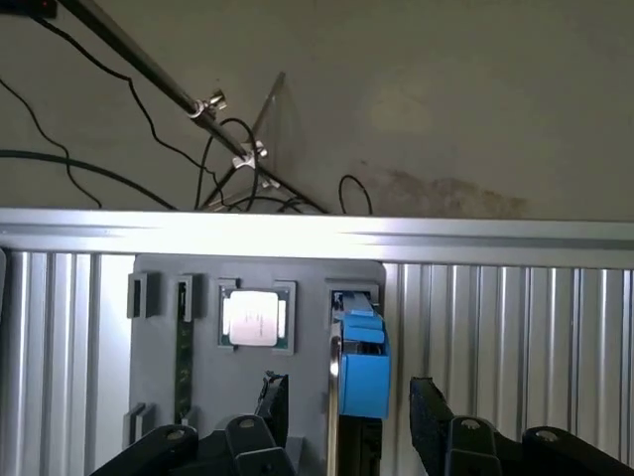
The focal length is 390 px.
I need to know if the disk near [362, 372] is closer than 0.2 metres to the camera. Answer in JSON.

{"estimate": true}

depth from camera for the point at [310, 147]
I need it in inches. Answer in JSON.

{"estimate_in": 45.7}

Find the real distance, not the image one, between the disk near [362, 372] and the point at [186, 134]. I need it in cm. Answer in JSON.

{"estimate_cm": 117.3}

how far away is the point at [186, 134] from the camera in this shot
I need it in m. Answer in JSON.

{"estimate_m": 1.192}

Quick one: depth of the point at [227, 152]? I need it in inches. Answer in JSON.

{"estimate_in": 46.0}

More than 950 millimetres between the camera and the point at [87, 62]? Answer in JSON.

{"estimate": true}

